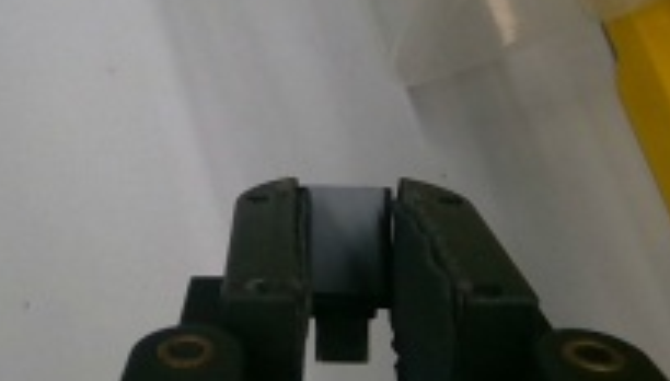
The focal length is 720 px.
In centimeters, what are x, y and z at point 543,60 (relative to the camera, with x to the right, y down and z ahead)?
(6.3, -4.0, 22.5)

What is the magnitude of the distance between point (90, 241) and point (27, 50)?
62 mm

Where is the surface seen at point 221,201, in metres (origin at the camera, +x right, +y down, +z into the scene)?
(-0.033, 0.003, 0.206)

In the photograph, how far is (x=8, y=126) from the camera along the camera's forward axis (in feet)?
0.670

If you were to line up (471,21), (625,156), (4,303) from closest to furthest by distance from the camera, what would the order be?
(471,21)
(4,303)
(625,156)

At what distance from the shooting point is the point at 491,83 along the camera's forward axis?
8.71 inches

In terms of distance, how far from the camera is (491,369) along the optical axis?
0.074 meters

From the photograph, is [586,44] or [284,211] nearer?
[284,211]

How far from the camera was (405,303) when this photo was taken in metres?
0.091

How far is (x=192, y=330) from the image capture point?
0.230 ft

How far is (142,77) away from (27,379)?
0.093m

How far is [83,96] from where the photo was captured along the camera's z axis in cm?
20.8

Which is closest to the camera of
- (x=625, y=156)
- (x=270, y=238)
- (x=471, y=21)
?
(x=270, y=238)

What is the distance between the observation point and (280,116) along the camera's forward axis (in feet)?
0.698

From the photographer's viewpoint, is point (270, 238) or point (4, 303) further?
point (4, 303)

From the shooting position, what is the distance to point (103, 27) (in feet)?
0.697

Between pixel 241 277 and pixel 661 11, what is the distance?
0.564ft

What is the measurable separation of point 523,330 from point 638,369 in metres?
0.011

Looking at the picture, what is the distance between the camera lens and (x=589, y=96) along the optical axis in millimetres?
224

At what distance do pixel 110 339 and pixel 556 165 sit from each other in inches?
5.50

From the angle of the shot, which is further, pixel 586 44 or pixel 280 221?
pixel 586 44

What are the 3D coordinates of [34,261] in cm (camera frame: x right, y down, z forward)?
(-8.6, 2.0, 19.8)

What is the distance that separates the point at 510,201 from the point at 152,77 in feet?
0.369
